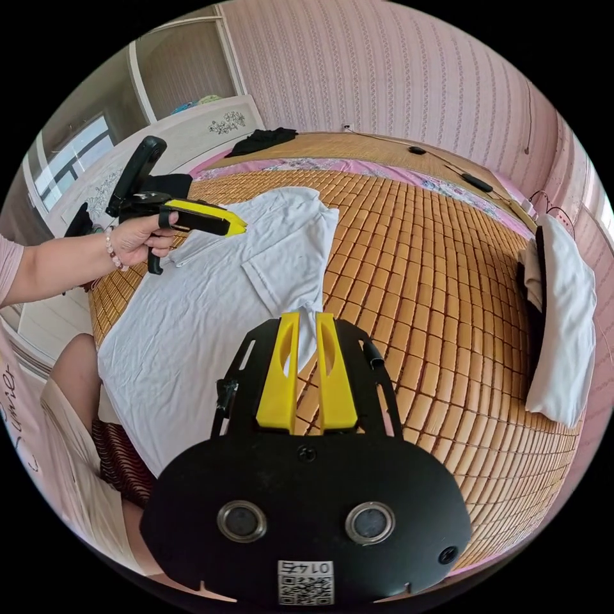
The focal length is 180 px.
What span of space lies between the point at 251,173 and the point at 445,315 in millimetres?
832

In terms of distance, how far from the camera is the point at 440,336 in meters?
0.197

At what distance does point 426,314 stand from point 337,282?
137 mm

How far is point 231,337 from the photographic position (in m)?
0.236

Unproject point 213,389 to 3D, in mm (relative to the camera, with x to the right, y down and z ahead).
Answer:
(-122, 100, 202)

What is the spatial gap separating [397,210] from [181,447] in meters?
0.582

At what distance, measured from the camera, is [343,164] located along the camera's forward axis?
1.742ft

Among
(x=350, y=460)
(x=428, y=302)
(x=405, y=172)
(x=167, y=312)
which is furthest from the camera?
(x=405, y=172)

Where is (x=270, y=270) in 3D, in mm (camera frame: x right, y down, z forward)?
(-62, -69, 289)

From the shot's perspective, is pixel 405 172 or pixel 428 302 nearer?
pixel 428 302

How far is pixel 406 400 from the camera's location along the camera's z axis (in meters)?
0.169

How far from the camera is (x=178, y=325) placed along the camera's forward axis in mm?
260

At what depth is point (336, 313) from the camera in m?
0.234

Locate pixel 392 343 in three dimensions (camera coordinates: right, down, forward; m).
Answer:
(0.105, 0.038, 0.204)

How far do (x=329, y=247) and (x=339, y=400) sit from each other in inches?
10.94

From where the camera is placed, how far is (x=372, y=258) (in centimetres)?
27.4

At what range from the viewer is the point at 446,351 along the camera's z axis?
0.186 m

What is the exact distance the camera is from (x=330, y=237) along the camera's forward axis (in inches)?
12.17

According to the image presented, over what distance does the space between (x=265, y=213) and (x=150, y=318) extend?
34.6 centimetres

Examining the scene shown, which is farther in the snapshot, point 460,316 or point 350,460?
point 460,316

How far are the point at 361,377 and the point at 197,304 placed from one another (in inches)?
11.75

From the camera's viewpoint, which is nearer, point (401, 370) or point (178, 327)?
point (401, 370)

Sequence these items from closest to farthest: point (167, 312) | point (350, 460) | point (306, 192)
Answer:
point (350, 460) → point (167, 312) → point (306, 192)
